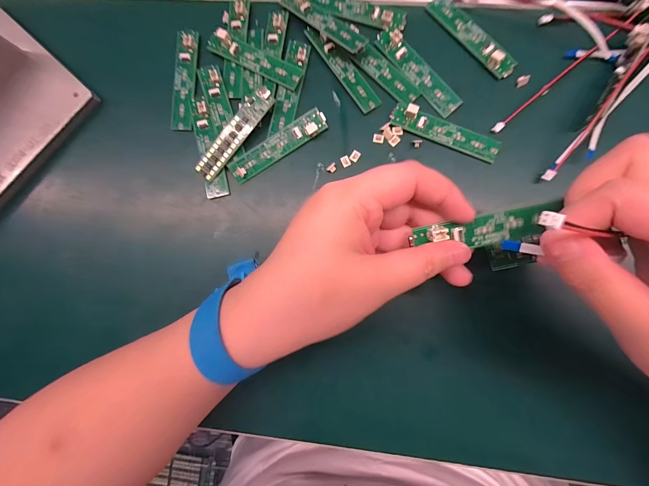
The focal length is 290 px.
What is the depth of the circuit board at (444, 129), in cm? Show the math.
Opposite edges: (392, 109), (497, 154)
True span ≈ 8.6 cm
Apparent span = √((497 - 392)² + (154 - 109)²) = 114 px
Depth = focal length × true span / apparent span = 290 × 8.6 / 114 = 21.9 cm
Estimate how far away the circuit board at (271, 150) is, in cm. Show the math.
Opposite edges: (232, 175), (325, 115)
True span ≈ 8.5 cm
Apparent span = √((325 - 232)² + (175 - 115)²) = 111 px
Depth = focal length × true span / apparent span = 290 × 8.5 / 111 = 22.2 cm
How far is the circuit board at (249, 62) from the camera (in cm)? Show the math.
Opposite edges: (210, 36), (299, 82)
True span ≈ 7.9 cm
Apparent span = √((299 - 210)² + (82 - 36)²) = 100 px
Depth = focal length × true span / apparent span = 290 × 7.9 / 100 = 22.9 cm
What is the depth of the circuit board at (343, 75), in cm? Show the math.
Opposite edges: (307, 26), (371, 111)
True span ≈ 8.3 cm
Apparent span = √((371 - 307)² + (111 - 26)²) = 106 px
Depth = focal length × true span / apparent span = 290 × 8.3 / 106 = 22.7 cm
